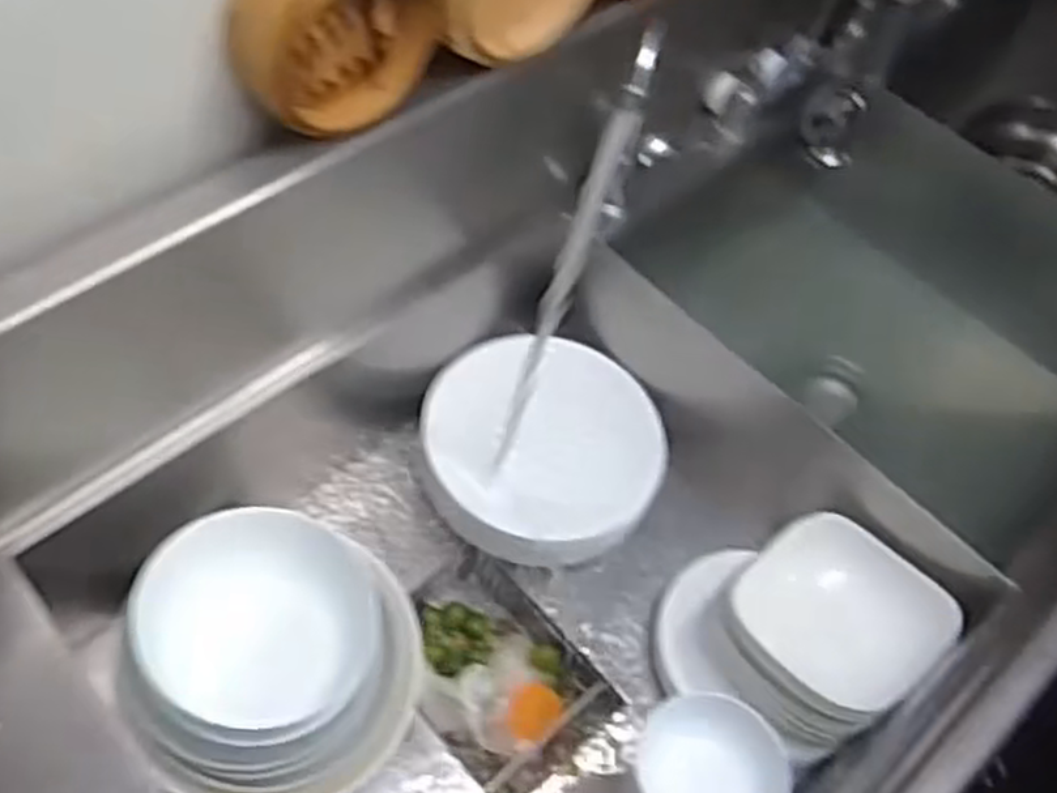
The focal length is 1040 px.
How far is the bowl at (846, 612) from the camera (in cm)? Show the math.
Endpoints: (766, 545), (920, 679)
Actual size ≈ 17.0 cm
Size in the image = √((920 - 766)² + (679 - 545)²) = 204 px
Depth = focal length × actual size / size in the image = 1040 × 17.0 / 204 = 86.7 cm
